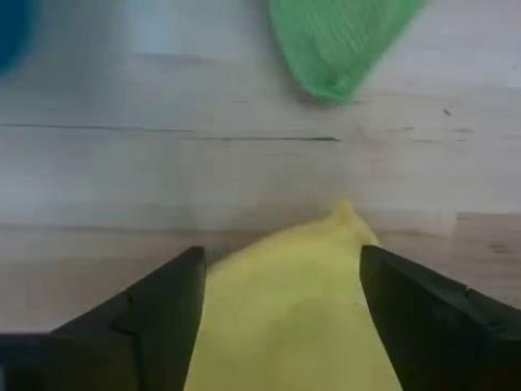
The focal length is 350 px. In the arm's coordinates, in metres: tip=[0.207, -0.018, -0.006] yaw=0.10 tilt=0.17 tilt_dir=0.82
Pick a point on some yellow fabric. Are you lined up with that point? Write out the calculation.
Yellow fabric: at (288, 337)
Where the gripper would land: (282, 254)
Gap right in the image ≈ 0.002 m
Gap up in the image ≈ -0.029 m
Image right, in the arm's axes = (cos(yaw), sin(yaw)) = (cos(0.10), sin(0.10)) = (0.995, 0.100)
Image up, in the arm's axes = (-sin(yaw), cos(yaw)) = (-0.100, 0.995)
Move = gap right × image right + gap up × image up = 0.002 × (0.995, 0.100) + (-0.029) × (-0.100, 0.995) = (0.005, -0.029) m
New position = tip + move = (0.207, -0.018) + (0.005, -0.029) = (0.212, -0.047) m
Distance to move = √(0.005² + (-0.029)²) = 0.029 m
Lined up (within 0.02 m)? 0.029 ≥ 0.02, so no
